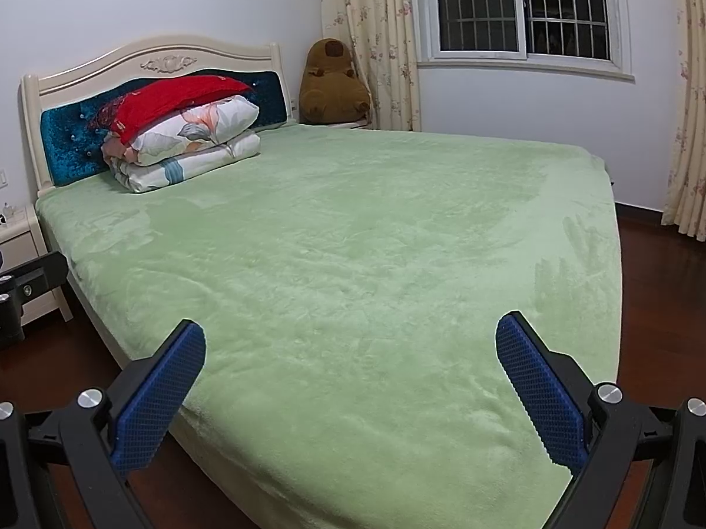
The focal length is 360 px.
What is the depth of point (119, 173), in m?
1.380
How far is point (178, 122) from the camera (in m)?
1.307
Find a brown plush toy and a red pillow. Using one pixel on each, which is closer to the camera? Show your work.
Brown plush toy: pixel (332, 95), depth ≈ 251.8 cm
Red pillow: pixel (156, 100), depth ≈ 126.0 cm
Depths: 126.0 < 251.8
Closer to the camera: red pillow
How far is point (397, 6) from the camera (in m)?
2.241
